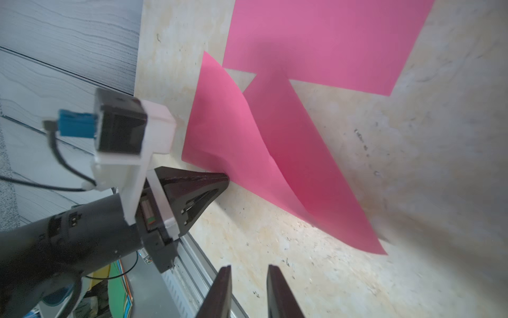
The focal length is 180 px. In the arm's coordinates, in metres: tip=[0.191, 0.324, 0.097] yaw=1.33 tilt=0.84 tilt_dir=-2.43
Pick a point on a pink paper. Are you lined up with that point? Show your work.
Pink paper: pixel (341, 43)
Spot straight below the gripper: (315, 229)
Gap right in the picture ≈ 0.021 m
Gap up in the picture ≈ 0.141 m
Picture right, in the arm's axes = (cos(yaw), sin(yaw)) = (cos(1.33), sin(1.33)) = (0.238, 0.971)
Picture up, in the arm's axes = (-sin(yaw), cos(yaw)) = (-0.971, 0.238)
Move = gap right · picture right + gap up · picture up = 0.021 · (0.238, 0.971) + 0.141 · (-0.971, 0.238) = (-0.132, 0.054) m
Target = tip + move = (0.191, 0.324) + (-0.132, 0.054) = (0.059, 0.378) m
Distance to move = √((-0.132)² + 0.054²) = 0.143 m
Lined up (within 0.02 m)? 0.143 ≥ 0.02, so no
